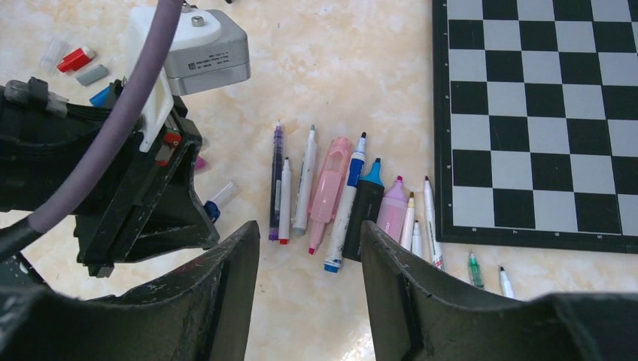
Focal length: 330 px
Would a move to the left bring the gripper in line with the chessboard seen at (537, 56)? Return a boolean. False
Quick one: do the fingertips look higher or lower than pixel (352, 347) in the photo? Higher
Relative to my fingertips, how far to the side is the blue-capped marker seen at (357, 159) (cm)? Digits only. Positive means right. 4.1
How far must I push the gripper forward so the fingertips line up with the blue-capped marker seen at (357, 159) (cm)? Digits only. 13.9
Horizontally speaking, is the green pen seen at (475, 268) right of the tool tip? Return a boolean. True
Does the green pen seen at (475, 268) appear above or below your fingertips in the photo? Below
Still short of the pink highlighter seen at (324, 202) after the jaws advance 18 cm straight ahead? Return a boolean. False
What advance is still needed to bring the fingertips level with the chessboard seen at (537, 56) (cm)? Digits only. 22.2
